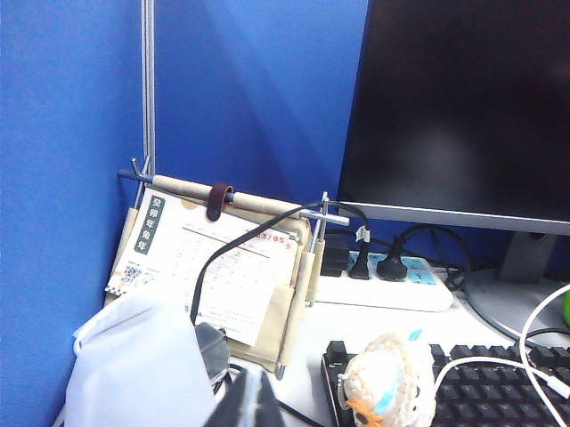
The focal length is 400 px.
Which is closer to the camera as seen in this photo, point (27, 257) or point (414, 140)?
point (27, 257)

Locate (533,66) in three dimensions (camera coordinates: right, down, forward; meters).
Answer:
(0.232, -0.144, 0.392)

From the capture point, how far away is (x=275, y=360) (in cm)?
38.3

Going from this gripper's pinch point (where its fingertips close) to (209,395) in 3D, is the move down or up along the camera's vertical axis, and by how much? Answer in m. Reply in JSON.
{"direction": "down", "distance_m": 0.080}

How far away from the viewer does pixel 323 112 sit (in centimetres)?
54.9

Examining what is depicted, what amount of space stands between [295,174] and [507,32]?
0.304m

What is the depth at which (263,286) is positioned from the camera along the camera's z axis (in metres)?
0.389

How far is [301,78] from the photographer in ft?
1.741

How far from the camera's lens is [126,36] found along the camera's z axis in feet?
1.405

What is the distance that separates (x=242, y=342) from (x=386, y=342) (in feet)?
0.496

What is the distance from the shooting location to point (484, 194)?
439mm

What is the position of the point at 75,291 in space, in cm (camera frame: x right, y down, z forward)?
(-18.4, 6.5, 34.4)

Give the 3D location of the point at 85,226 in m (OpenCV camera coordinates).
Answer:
(-0.181, 0.010, 0.355)

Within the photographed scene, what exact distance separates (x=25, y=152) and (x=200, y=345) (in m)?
0.193

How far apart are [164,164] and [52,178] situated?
0.280 m

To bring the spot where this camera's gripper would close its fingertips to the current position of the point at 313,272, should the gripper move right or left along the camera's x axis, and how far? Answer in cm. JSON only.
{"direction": "right", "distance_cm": 3.3}

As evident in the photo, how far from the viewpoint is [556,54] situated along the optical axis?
1.277 feet

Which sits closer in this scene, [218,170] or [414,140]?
[414,140]

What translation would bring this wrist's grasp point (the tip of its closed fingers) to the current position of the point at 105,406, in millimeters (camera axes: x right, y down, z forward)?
(-113, 88, 171)

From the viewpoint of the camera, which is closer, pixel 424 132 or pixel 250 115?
pixel 424 132

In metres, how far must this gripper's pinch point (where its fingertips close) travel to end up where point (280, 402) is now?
0.286

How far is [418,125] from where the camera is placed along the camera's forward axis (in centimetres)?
40.9

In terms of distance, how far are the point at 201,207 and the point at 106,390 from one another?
0.186 metres

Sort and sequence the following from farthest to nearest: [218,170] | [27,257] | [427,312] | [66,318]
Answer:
[218,170]
[427,312]
[66,318]
[27,257]

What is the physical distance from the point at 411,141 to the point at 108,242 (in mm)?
328

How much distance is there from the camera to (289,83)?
53.2 centimetres

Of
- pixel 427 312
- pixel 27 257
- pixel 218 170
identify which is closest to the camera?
pixel 27 257
